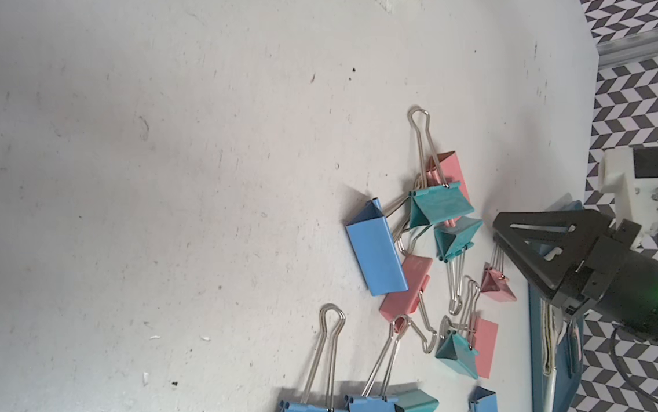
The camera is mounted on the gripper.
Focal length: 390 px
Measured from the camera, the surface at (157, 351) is 15.4 centimeters away.
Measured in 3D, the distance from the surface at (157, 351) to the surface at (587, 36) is 80.7 centimeters.
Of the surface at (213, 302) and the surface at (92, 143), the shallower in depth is the surface at (92, 143).
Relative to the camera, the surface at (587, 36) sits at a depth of 70.5 centimeters.
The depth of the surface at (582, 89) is 69.4 centimeters.
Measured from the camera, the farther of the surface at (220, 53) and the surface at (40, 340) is the surface at (220, 53).
